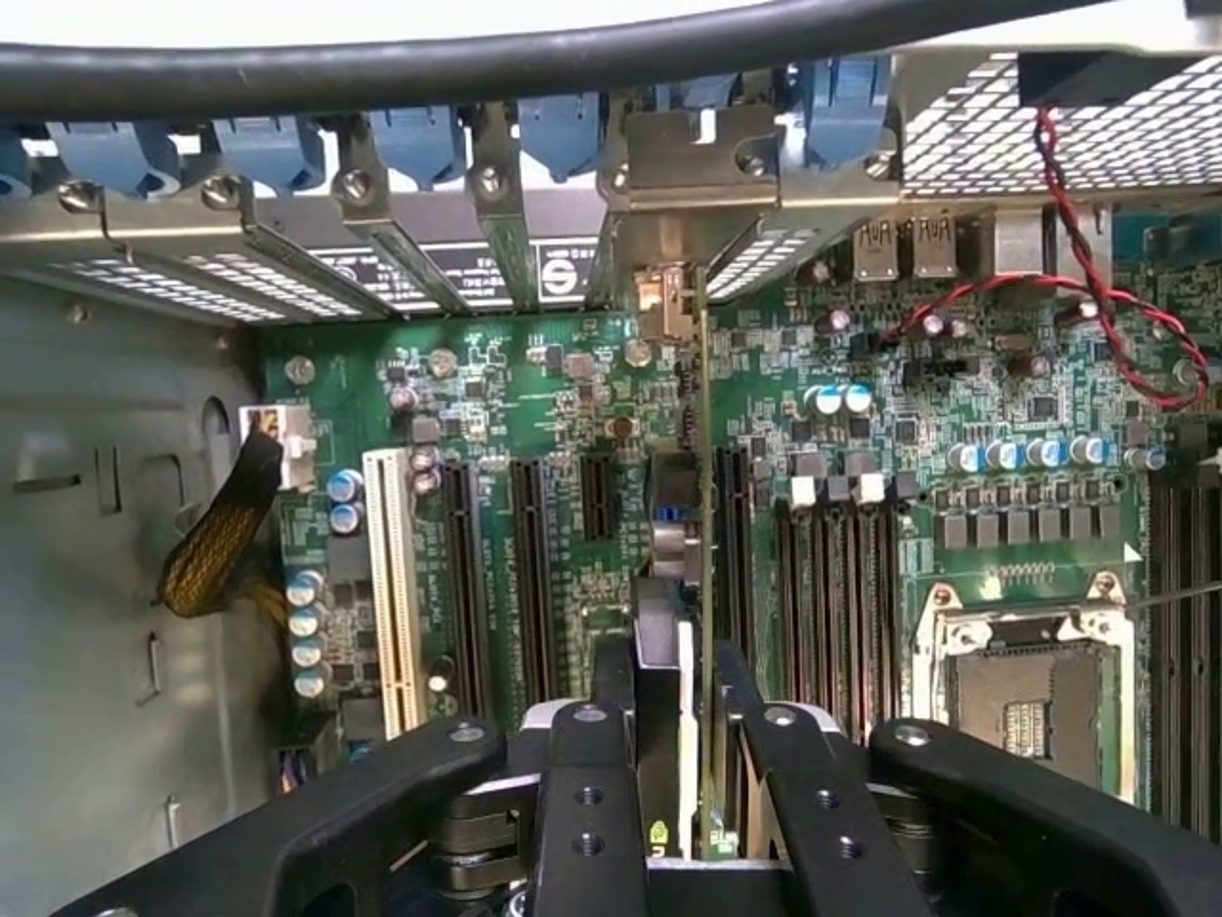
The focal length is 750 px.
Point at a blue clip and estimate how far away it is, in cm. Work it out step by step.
Pixel: (270, 151)
Edge pixels: (224, 155), (323, 155)
Size in pixels = 323 - 224 = 99 px
Real size: about 1.3 cm
Depth = focal length * real size / size in pixels = 750 * 1.3 / 99 = 9.8 cm
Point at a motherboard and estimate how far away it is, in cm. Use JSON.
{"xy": [898, 362], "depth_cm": 23.3}
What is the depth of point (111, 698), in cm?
15.2
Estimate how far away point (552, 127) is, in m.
0.103
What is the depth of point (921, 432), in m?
0.235
